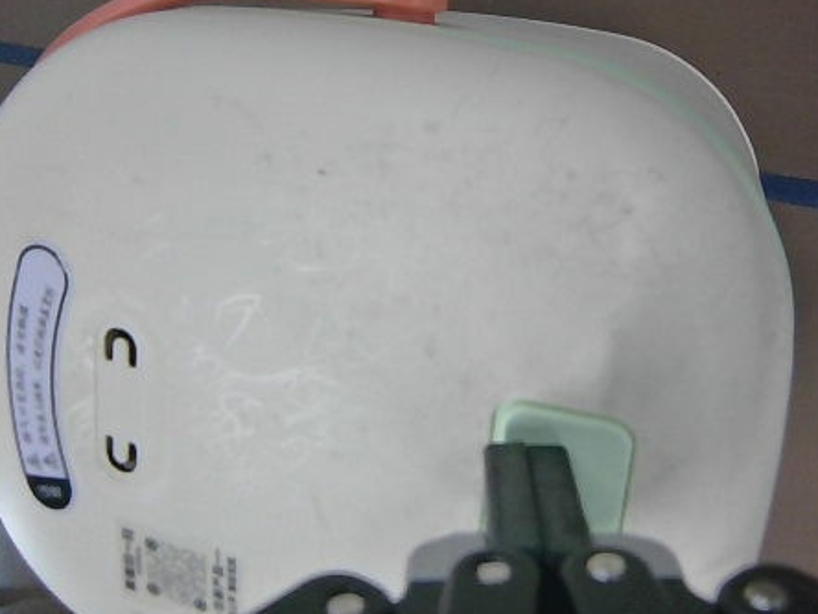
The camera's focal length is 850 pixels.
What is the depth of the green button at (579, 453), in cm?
15.3
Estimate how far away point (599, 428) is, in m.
0.150
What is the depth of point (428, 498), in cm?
16.2
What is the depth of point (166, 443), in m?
0.178
